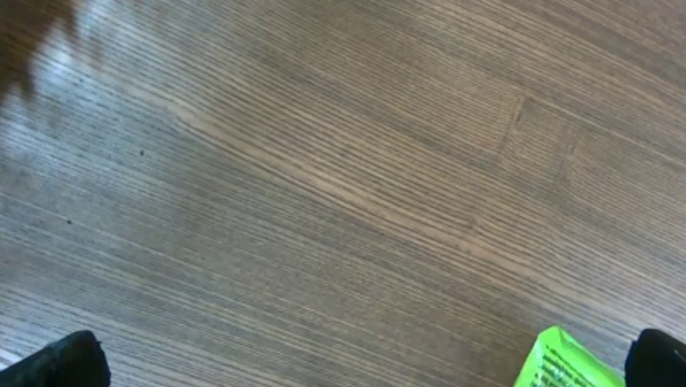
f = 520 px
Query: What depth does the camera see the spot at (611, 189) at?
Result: 28.6cm.
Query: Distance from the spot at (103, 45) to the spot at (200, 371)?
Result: 16.2cm.
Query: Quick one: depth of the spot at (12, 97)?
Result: 24.9cm.
